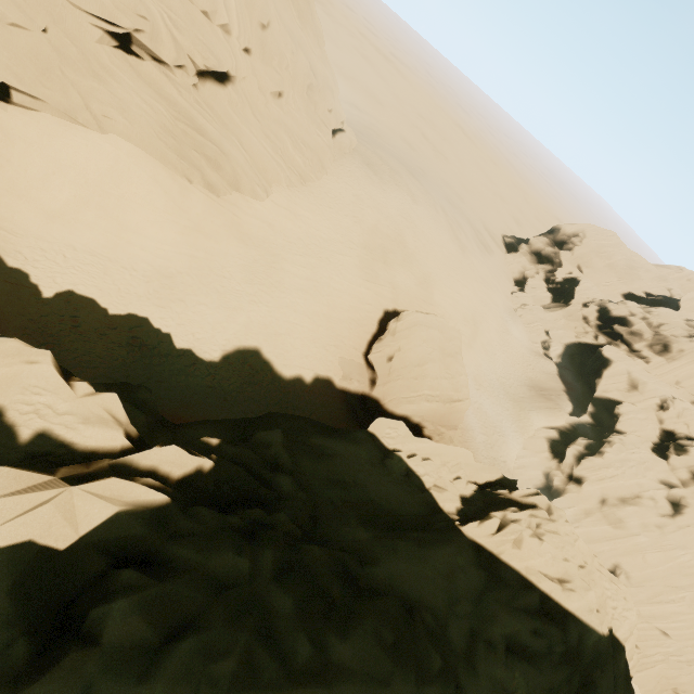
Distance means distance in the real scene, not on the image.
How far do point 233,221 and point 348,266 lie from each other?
979 centimetres

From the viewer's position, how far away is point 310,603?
723 cm

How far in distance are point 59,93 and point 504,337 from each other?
47.8 meters

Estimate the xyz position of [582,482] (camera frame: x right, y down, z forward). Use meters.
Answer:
(21.14, 12.10, 31.11)

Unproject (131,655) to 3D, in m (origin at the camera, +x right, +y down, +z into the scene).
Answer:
(-2.78, 3.99, 4.49)

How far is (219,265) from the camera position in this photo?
915 inches

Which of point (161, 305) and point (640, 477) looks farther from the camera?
point (640, 477)

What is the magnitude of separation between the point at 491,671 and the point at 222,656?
8.76 meters

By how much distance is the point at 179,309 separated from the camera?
68.5ft

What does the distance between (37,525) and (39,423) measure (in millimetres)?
2172

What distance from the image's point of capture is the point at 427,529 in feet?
41.8

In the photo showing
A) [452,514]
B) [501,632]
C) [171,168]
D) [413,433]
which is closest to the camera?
[501,632]

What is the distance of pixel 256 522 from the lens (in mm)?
7812

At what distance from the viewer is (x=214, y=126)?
2292 cm

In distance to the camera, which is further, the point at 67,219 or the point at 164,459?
the point at 67,219

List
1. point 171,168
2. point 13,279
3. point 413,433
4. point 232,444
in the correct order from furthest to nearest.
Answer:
point 413,433 > point 171,168 > point 13,279 > point 232,444

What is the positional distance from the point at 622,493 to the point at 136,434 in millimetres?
37795

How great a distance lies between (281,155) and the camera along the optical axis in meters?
28.0

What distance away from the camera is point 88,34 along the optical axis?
1742 cm

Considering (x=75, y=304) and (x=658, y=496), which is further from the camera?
(x=658, y=496)

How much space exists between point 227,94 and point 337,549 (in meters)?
27.8

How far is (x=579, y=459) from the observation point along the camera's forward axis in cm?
3291

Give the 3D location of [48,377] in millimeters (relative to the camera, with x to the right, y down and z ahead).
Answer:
(-5478, 567, 6363)
